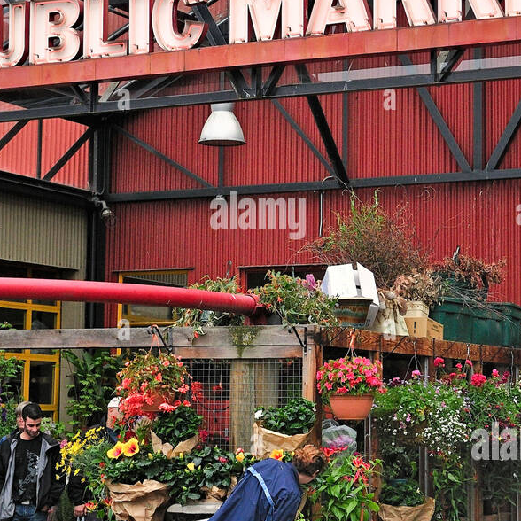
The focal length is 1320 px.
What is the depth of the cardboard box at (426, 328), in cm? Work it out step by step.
Endpoints: (406, 325), (443, 328)
Actual span ≈ 33.9 cm
Apparent span = √((443 − 406)² + (328 − 325)²) = 37 px
Depth = focal length × actual span / apparent span = 1320 × 33.9 / 37 = 1209.4 cm
